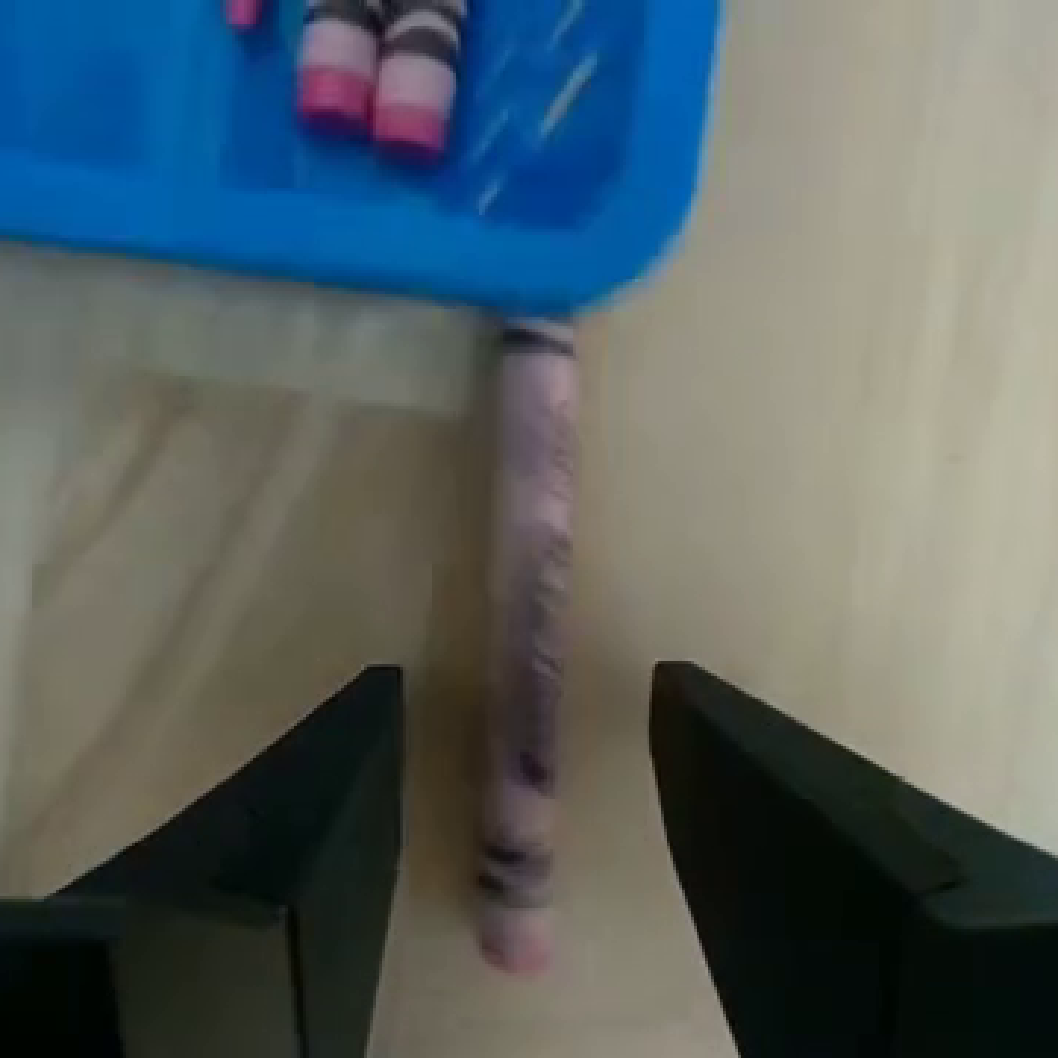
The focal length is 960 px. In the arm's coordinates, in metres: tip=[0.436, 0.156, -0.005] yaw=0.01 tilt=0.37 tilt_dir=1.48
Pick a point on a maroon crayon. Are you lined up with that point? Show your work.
Maroon crayon: pixel (530, 530)
Going straight down, the gripper lands at: (544, 696)
Offset right in the picture ≈ -0.002 m
Offset up in the picture ≈ 0.019 m
Picture right, in the arm's axes = (cos(yaw), sin(yaw)) = (cos(0.01), sin(0.01)) = (1.000, 0.010)
Picture up, in the arm's axes = (-sin(yaw), cos(yaw)) = (-0.010, 1.000)
Move = offset right × picture right + offset up × picture up = -0.002 × (1.000, 0.010) + 0.019 × (-0.010, 1.000) = (-0.002, 0.019) m
New position = tip + move = (0.436, 0.156) + (-0.002, 0.019) = (0.434, 0.175) m
Length of the move = √((-0.002)² + 0.019²) = 0.019 m
Lined up (within 0.02 m)? 0.019 < 0.02, so yes
